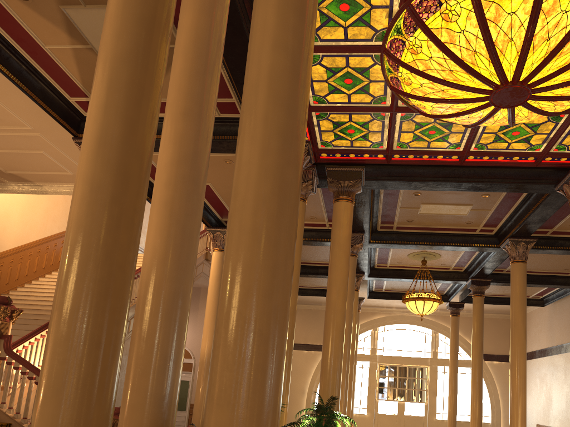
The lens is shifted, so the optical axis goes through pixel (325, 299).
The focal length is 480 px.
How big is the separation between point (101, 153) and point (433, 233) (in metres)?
10.4

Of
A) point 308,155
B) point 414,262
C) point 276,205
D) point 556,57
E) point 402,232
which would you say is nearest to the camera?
point 276,205

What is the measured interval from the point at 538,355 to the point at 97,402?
67.2 ft

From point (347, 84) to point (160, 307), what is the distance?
4.62m

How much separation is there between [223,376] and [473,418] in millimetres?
13719

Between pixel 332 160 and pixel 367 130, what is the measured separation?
1155 mm

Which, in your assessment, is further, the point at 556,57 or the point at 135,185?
the point at 556,57

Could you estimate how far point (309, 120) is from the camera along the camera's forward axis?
7.27m

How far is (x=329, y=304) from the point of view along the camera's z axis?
791 centimetres

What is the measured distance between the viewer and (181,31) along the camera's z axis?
3.50 m

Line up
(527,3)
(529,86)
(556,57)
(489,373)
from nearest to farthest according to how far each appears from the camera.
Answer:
(527,3) → (556,57) → (529,86) → (489,373)

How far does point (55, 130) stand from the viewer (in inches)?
333

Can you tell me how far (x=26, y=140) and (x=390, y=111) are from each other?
22.0ft

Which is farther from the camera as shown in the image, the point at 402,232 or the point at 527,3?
the point at 402,232

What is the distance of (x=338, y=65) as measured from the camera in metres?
6.08

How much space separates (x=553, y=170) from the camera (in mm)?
8318

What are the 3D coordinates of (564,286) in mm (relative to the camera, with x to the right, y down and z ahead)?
(7698, -433, 15431)

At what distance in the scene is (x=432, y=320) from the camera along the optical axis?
2352 centimetres

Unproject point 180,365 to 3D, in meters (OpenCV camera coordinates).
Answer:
(-0.93, 0.43, 3.18)

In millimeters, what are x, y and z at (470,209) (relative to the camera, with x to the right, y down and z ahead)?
(3142, -1949, 10434)

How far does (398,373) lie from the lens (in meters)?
23.4

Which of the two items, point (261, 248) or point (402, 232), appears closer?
point (261, 248)

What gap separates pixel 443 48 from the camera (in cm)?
508
